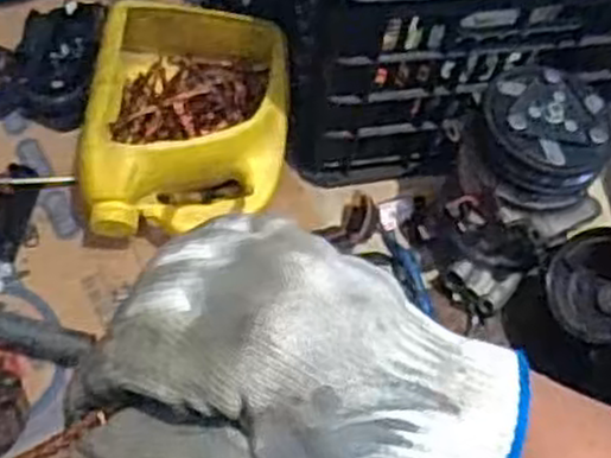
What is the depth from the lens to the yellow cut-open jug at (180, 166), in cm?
86.1
